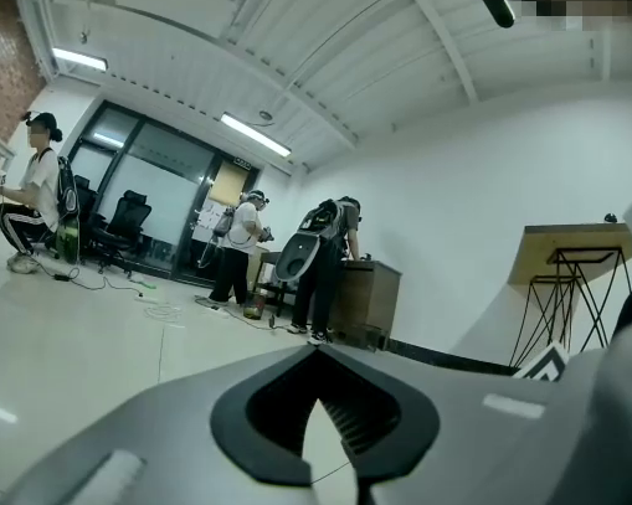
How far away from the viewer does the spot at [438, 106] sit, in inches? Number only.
69.9
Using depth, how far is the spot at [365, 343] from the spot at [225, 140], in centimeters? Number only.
374.9
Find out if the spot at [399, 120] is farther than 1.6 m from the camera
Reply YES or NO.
YES
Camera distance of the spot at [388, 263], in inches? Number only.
71.9
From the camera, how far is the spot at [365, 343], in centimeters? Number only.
107.5
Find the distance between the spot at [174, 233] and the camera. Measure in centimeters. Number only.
265.9
